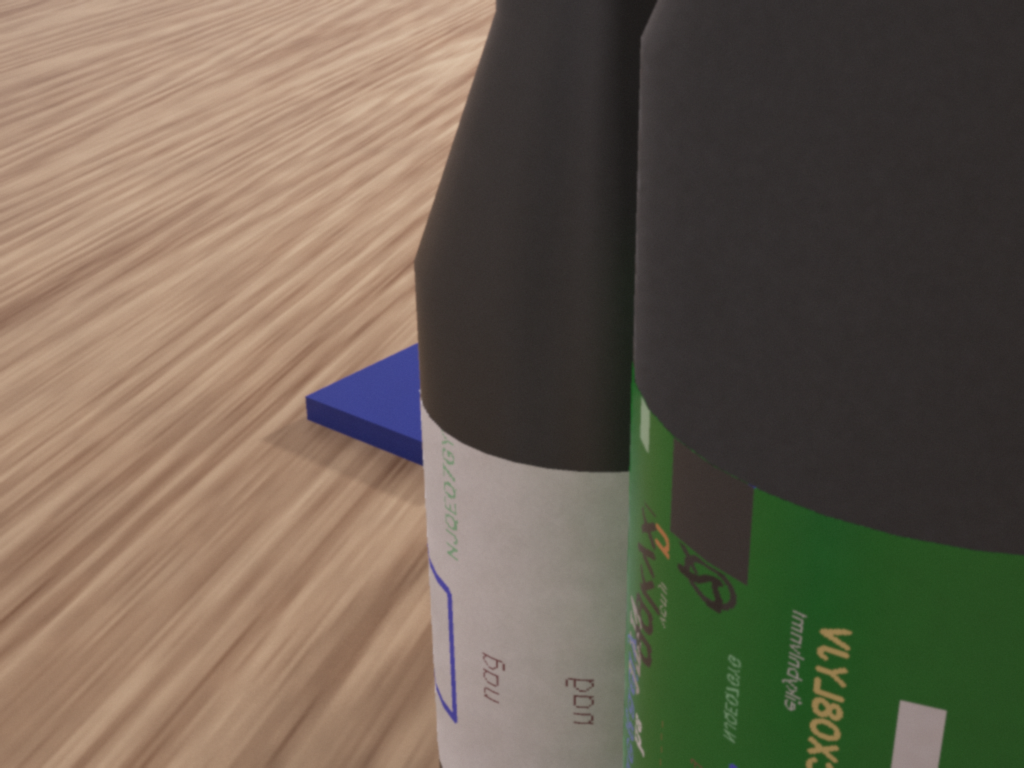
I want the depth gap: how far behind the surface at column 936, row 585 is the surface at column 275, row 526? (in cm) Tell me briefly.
28.8cm behind.
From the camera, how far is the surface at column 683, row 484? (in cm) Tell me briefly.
About 13.7cm from the camera.
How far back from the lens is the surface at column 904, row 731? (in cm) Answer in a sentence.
That's 12.7cm.
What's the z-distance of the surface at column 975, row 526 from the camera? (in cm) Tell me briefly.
Maybe 11.6cm.
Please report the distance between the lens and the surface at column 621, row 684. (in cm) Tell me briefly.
About 21.8cm from the camera.
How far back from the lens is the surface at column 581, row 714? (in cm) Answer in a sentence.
The depth is 22.1cm.
